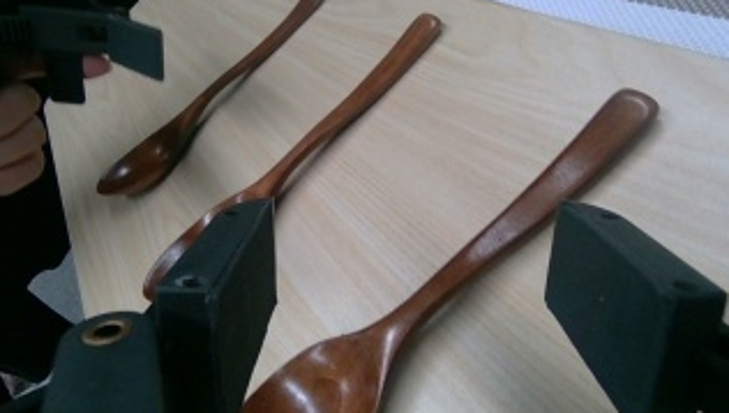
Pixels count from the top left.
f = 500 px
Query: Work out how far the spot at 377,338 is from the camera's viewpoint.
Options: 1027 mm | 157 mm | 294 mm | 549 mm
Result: 157 mm
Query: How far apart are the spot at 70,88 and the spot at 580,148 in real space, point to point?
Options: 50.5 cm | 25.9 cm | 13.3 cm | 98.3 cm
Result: 25.9 cm
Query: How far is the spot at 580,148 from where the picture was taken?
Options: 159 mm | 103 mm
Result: 159 mm
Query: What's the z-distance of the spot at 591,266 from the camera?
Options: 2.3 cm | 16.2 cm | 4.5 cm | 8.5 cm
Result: 8.5 cm
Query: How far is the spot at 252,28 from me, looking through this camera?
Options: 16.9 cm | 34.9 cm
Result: 34.9 cm
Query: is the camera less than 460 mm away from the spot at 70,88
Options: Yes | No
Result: Yes
